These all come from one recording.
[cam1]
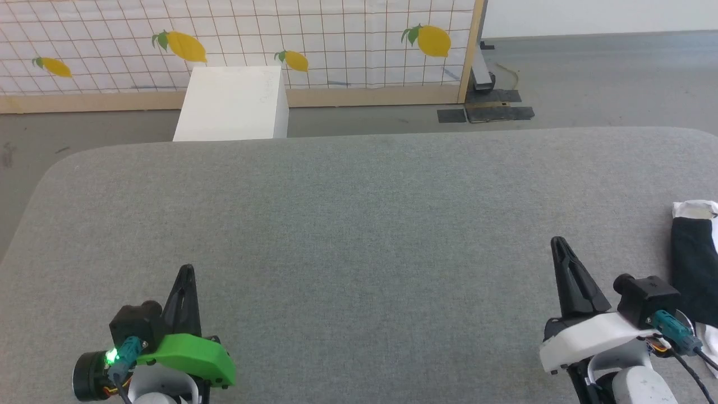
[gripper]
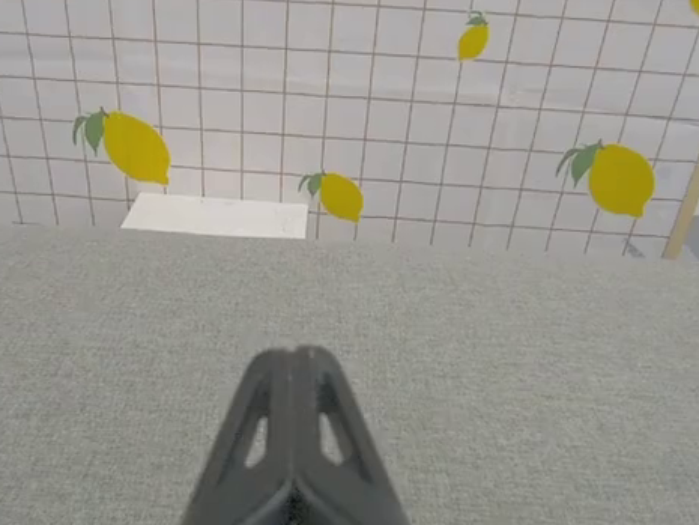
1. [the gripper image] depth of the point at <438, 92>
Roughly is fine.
About 90 cm
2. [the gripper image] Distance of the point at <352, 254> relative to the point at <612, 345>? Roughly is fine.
About 14 cm
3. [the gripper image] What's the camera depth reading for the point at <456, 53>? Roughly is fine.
About 88 cm
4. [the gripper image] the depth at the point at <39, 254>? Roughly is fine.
About 40 cm
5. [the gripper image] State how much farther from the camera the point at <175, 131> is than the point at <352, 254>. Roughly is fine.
About 50 cm
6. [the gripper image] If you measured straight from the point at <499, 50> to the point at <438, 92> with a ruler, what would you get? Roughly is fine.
About 8 cm
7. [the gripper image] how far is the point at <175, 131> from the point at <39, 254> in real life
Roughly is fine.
About 54 cm
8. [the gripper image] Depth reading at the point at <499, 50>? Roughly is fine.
About 88 cm
